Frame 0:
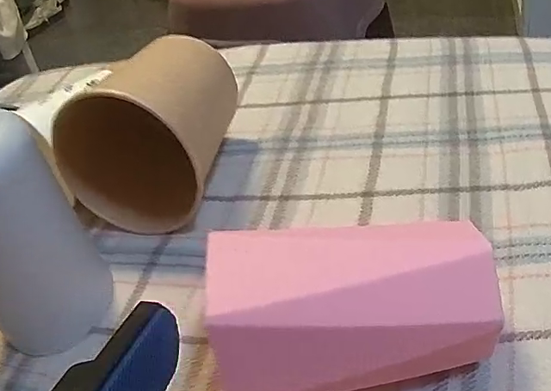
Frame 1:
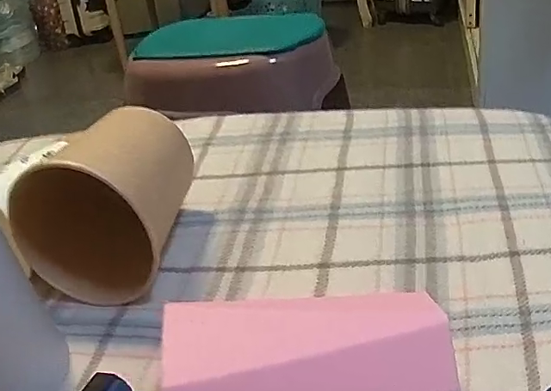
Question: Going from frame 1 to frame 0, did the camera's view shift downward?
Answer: yes

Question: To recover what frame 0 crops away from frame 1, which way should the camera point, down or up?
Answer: up

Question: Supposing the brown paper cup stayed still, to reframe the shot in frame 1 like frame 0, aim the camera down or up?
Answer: down

